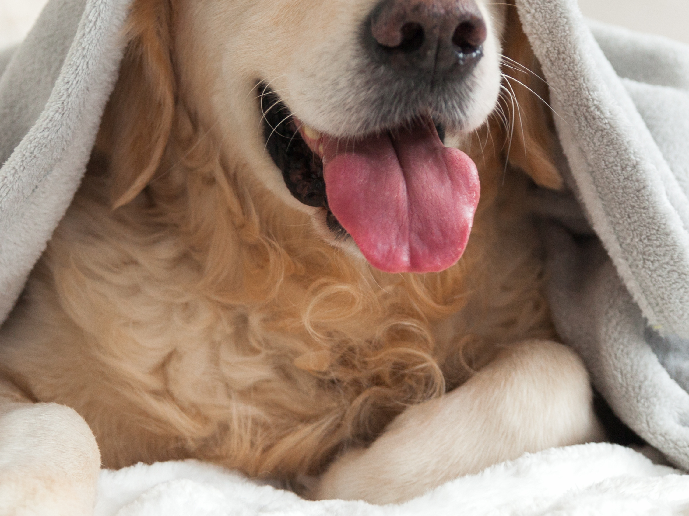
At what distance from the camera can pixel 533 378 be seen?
122 cm

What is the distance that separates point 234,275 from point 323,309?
121mm

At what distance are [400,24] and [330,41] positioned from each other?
9cm

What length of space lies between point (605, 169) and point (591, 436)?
311mm

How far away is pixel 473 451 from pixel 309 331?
11.0 inches

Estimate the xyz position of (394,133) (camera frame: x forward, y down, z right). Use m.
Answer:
(1.18, -0.14, 0.06)

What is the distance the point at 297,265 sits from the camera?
4.40 feet

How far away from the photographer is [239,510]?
0.97 meters

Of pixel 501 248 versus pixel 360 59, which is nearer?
pixel 360 59

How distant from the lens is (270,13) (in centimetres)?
121

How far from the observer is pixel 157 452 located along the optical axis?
129 cm

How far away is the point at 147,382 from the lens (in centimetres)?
128

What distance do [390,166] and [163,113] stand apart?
327 millimetres

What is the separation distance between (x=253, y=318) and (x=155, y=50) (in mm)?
365

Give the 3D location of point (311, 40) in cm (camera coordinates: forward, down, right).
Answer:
(114, -24, -4)

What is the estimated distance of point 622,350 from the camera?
1232mm

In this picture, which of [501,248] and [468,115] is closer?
[468,115]

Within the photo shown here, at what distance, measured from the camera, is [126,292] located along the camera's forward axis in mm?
1320

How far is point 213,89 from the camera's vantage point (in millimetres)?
1286

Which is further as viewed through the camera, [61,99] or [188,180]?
[188,180]

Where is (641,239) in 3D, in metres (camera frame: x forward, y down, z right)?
(1.14, -0.02, 0.32)
